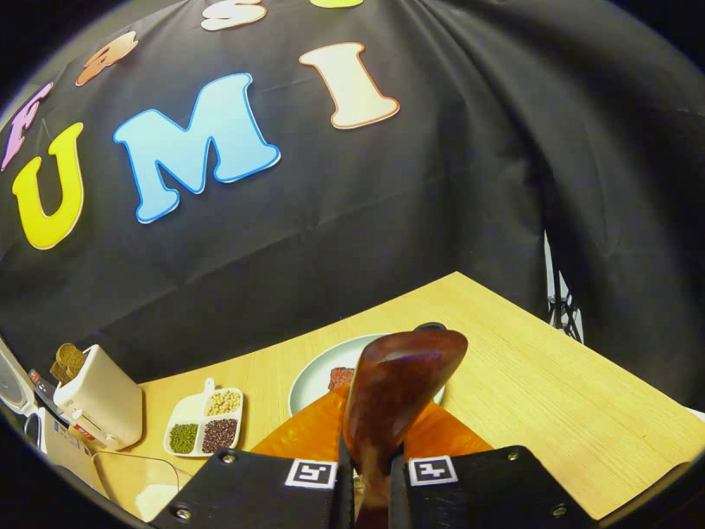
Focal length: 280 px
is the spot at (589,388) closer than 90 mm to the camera nope
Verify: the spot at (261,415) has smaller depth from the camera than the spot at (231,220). yep
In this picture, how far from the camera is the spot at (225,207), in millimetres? 518
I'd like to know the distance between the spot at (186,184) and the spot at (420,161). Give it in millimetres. 506
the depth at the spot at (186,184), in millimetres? 485
